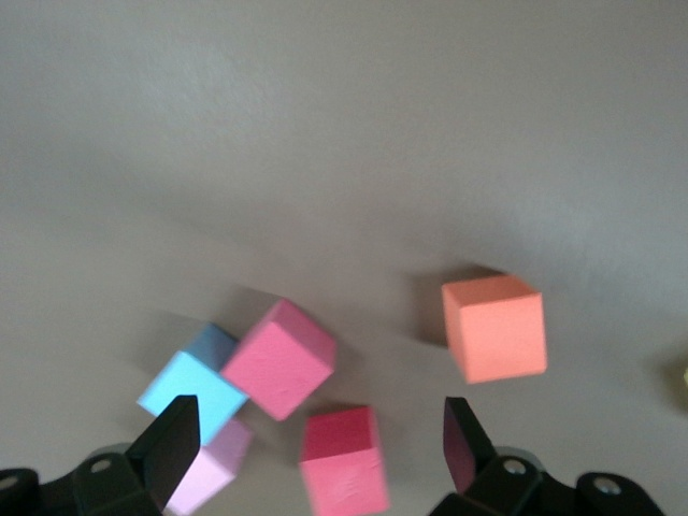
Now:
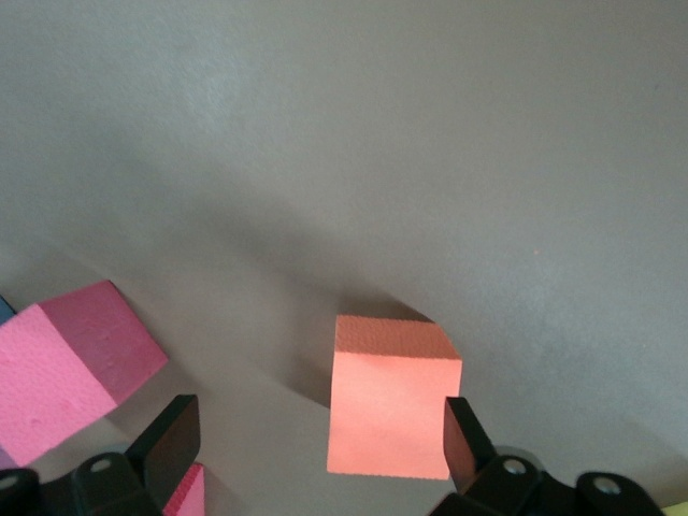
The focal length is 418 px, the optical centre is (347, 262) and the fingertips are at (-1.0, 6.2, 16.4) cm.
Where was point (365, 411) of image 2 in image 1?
[485, 340]
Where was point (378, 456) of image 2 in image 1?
[499, 365]
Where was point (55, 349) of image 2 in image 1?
[286, 346]
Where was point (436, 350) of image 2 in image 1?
[519, 292]
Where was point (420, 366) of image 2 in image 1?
[512, 303]
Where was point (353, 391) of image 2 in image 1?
[472, 330]
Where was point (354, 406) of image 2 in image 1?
[476, 339]
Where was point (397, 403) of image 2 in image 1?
[504, 330]
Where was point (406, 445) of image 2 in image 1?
[516, 355]
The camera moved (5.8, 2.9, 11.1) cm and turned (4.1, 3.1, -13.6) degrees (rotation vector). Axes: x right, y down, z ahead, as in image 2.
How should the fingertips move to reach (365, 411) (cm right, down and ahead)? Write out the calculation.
In image 1: (485, 340)
Lens distortion: small
Without the rotation = (485, 340) rotated by (-4.1, -3.1, 13.6) degrees = (437, 398)
Shift in x = 437 − 365 = 72 px
Pixels from centre = 437 − 347 = 90 px
Depth = (focal length × move right − pixels from centre × move ahead) / shift = (418 × 5.8 − 90 × 11.1) / 72 = (2424.4 − 999) / 72 = 1425.4 / 72 = 19.8 cm
Right of the camera = (x − centre x) × depth / focal length = (365 − 347) × 19.8 / 418 = 0.9 cm
Down from the camera = (y − centre y) × depth / focal length = (411 − 262) × 19.8 / 418 = 7.1 cm
From the fingertips = (right, down, depth) − fingertips = (0.9, 7.1, 19.8) − (-1.0, 6.2, 16.4) = (1.9, 0.9, 3.4) cm
Is that point where the fingertips would close? no
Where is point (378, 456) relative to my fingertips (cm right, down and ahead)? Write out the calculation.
In image 1: (499, 365)
Lens distortion: small
Without the rotation = (499, 365) rotated by (-4.1, -3.1, 13.6) degrees = (445, 426)
Shift in x = 445 − 378 = 67 px
Pixels from centre = 445 − 347 = 98 px
Depth = (focal length × move right − pixels from centre × move ahead) / shift = (418 × 5.8 − 98 × 11.1) / 67 = (2424.4 − 1087.8) / 67 = 1336.6 / 67 = 19.9 cm
Right of the camera = (x − centre x) × depth / focal length = (378 − 347) × 19.9 / 418 = 1.5 cm
Down from the camera = (y − centre y) × depth / focal length = (456 − 262) × 19.9 / 418 = 9.2 cm
From the fingertips = (right, down, depth) − fingertips = (1.5, 9.2, 19.9) − (-1.0, 6.2, 16.4) = (2.5, 3.0, 3.5) cm
Is that point where the fingertips would close? no
